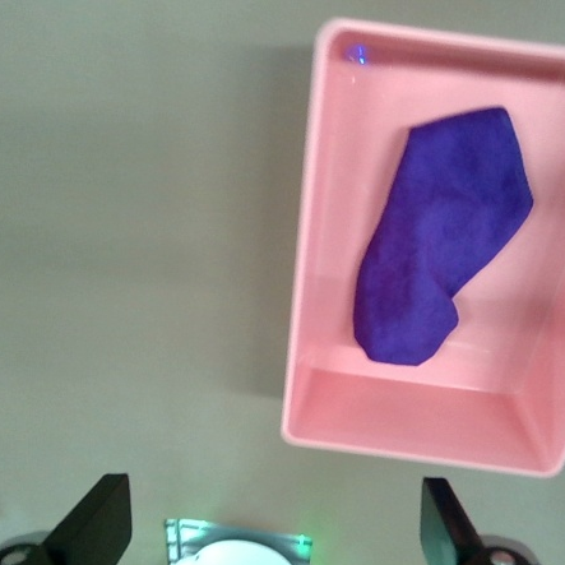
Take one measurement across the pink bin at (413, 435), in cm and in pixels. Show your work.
Real span ≈ 32.2 cm
Edge pixels: (472, 465), (523, 45)
Span in pixels = √((523 - 472)² + (465 - 45)²) = 423 px
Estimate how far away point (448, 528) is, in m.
0.118
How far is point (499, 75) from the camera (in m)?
0.369
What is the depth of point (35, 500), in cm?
65.5
